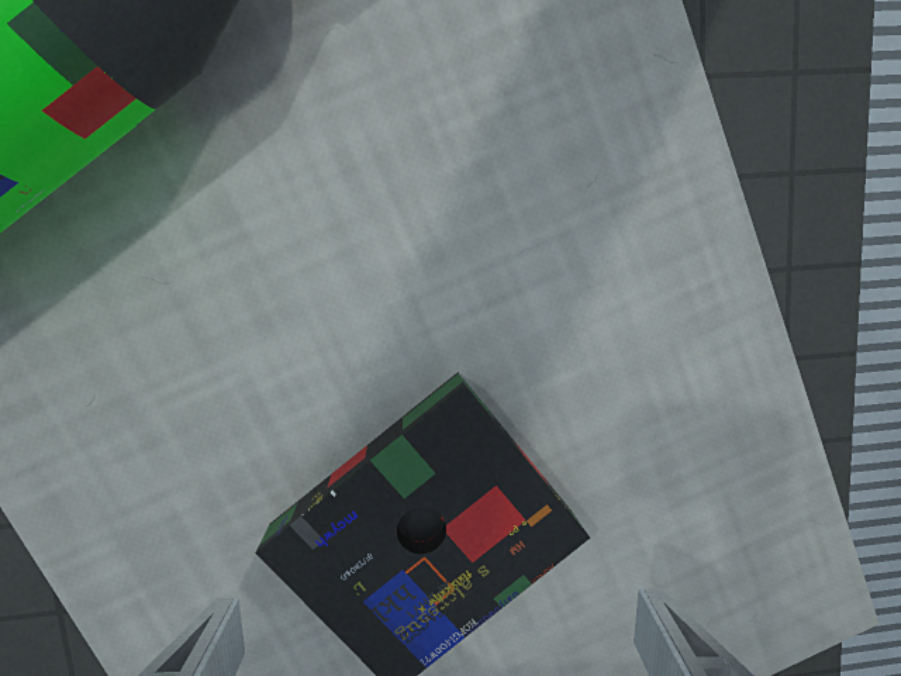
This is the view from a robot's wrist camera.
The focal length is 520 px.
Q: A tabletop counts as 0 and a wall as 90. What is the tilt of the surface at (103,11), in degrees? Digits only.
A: 38
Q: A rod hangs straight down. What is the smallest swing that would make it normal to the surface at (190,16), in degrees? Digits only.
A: 69
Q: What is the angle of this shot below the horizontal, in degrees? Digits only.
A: 80
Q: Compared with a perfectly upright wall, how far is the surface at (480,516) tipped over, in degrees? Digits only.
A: 90
